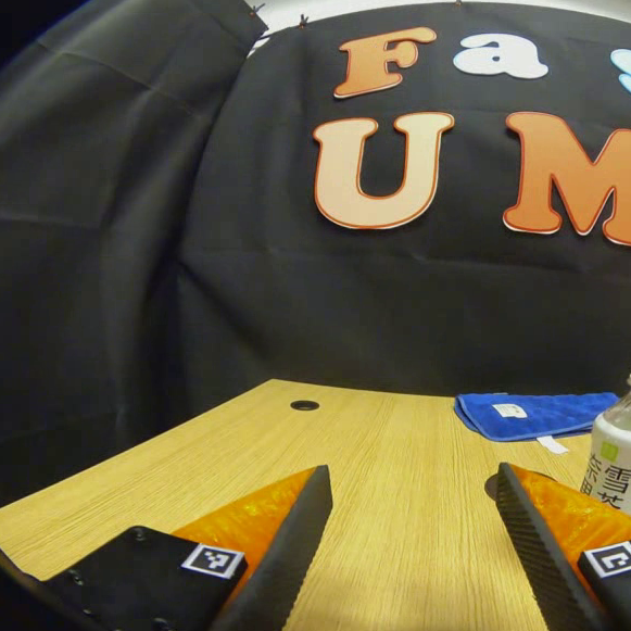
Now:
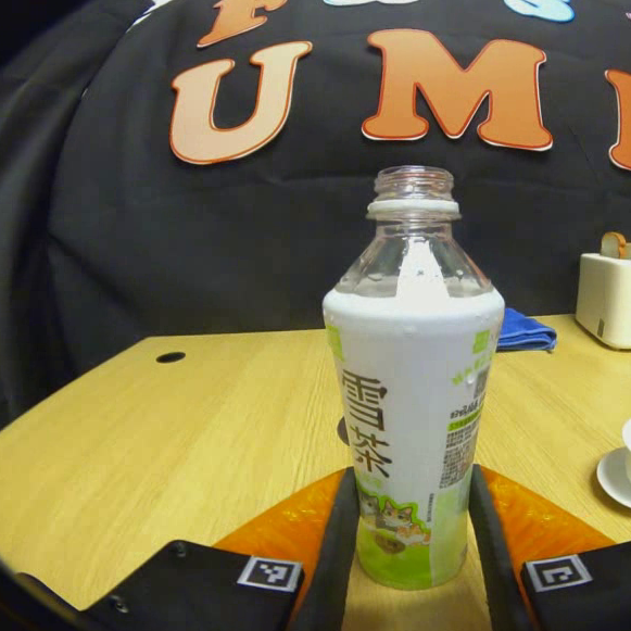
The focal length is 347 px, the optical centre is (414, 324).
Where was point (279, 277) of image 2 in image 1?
[414, 347]
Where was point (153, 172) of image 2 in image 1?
[295, 223]
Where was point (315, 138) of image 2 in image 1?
[458, 219]
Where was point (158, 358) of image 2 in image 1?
[291, 404]
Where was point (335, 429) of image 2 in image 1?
[482, 491]
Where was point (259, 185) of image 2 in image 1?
[403, 258]
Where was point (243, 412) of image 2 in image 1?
[395, 469]
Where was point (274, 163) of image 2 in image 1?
[419, 239]
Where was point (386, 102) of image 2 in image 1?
[525, 193]
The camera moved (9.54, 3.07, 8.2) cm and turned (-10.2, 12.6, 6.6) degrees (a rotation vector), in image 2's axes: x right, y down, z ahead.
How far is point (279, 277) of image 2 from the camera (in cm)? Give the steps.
Match in image 1: (414, 347)
Lens distortion: too large to triangulate
Depth ≈ 58.0 cm
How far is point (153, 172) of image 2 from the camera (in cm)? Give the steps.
Match in image 1: (295, 223)
Lens distortion: too large to triangulate
Depth ≈ 47.8 cm
